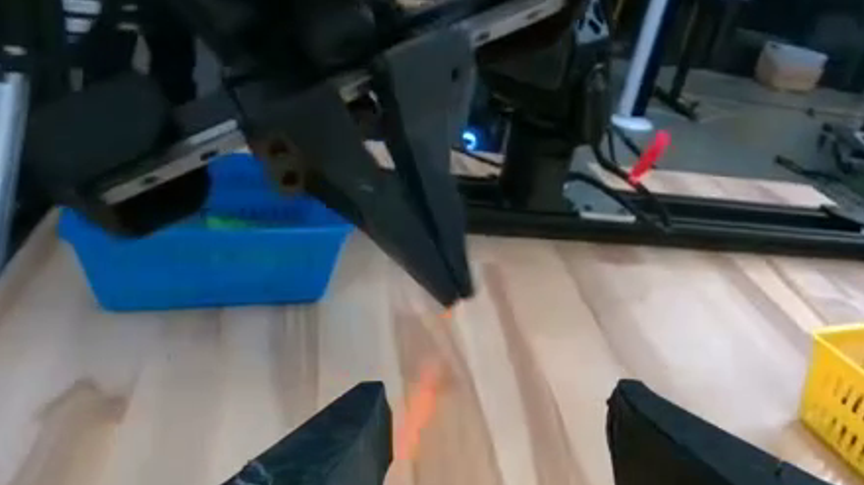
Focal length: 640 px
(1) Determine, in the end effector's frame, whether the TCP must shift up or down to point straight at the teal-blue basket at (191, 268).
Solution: down
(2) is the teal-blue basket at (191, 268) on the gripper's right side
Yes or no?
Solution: no
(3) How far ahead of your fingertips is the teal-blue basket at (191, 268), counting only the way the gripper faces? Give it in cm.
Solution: roughly 24 cm
